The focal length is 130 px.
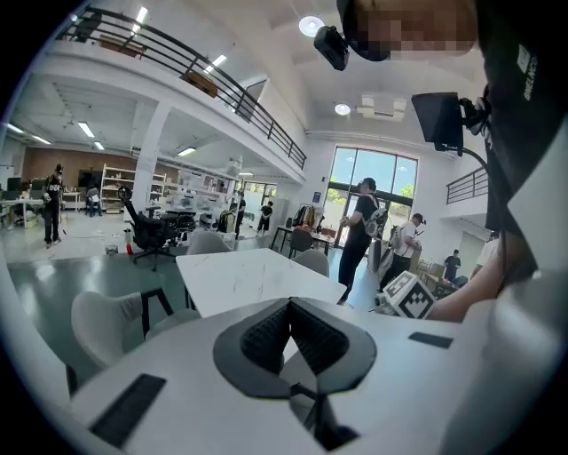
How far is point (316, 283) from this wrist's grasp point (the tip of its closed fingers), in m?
0.650

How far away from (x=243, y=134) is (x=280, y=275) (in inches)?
120.74

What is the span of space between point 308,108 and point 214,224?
195.46 inches

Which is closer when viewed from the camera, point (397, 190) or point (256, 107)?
point (256, 107)

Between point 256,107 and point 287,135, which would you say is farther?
point 287,135

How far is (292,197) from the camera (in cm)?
539.7

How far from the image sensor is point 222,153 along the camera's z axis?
3.221m

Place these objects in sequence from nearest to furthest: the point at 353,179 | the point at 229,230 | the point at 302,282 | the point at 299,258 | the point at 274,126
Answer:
the point at 302,282, the point at 299,258, the point at 229,230, the point at 274,126, the point at 353,179

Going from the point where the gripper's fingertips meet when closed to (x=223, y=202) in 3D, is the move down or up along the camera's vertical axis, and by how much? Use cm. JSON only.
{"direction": "up", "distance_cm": 63.4}

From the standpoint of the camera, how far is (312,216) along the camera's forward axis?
482.2 cm

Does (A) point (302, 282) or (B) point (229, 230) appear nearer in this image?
(A) point (302, 282)

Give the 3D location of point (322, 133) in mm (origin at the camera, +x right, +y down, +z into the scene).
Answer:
(1393, -3610, 4310)

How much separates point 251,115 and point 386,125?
443.7cm

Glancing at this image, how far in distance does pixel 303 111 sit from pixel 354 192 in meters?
3.477

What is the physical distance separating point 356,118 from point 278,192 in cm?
423.6

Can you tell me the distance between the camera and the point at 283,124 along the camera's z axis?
11.812 feet

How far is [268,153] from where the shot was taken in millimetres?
3288

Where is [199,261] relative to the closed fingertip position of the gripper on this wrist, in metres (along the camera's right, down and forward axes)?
(-0.455, 0.113, 0.506)

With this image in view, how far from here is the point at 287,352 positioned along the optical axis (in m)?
0.276

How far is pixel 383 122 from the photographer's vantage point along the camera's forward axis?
10.773ft

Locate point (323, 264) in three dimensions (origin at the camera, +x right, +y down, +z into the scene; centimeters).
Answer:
(32.5, 29.7, 110.4)

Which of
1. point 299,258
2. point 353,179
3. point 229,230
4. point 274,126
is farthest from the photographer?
point 353,179

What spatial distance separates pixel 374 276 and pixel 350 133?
465.3cm

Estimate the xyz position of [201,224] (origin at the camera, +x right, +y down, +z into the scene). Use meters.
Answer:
(-1.786, -0.113, 2.561)

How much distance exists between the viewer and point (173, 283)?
1214mm

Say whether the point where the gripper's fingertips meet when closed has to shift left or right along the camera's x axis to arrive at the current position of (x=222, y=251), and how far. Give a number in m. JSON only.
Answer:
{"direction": "left", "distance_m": 0.533}

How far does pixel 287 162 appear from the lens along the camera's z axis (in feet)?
13.228
